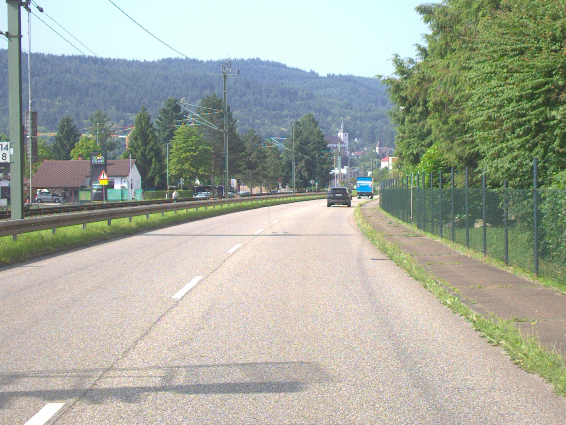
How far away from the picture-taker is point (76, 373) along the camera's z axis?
991 centimetres

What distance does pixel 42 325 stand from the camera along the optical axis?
42.9 feet

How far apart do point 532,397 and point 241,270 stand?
13.4 metres

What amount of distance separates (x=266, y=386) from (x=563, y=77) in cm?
1211

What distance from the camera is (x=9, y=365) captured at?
10.3m

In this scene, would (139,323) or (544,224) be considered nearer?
(139,323)

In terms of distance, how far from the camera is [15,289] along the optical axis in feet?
57.1

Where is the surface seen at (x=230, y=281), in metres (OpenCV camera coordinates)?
(-0.84, 1.10, 19.34)

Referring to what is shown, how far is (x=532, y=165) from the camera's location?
20858mm

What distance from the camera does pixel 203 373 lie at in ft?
32.8

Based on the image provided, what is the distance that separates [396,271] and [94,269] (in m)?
5.42

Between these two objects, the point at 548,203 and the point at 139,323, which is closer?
the point at 139,323

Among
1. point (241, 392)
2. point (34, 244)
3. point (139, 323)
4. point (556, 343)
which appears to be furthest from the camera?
point (34, 244)

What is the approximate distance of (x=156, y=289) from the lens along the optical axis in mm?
17703

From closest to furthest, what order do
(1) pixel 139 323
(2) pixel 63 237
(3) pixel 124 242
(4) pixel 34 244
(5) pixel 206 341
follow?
(5) pixel 206 341 < (1) pixel 139 323 < (4) pixel 34 244 < (2) pixel 63 237 < (3) pixel 124 242

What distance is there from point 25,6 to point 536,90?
20237mm

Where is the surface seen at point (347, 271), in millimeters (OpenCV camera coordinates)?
(1162, 1052, 21981)

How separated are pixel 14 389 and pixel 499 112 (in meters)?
13.5

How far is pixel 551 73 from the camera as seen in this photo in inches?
785

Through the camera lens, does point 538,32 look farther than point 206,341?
Yes

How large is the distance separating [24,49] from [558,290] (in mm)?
23120

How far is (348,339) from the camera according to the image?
478 inches

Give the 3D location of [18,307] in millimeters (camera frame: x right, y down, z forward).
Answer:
(-3237, 1159, 14820)
